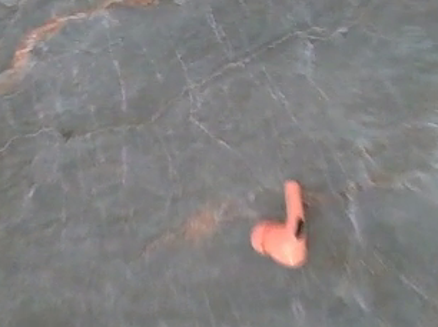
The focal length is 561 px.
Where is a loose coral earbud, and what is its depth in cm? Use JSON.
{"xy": [282, 235], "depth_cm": 21.5}
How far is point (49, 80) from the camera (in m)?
0.252
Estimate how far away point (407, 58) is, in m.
0.210
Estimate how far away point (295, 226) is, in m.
0.214
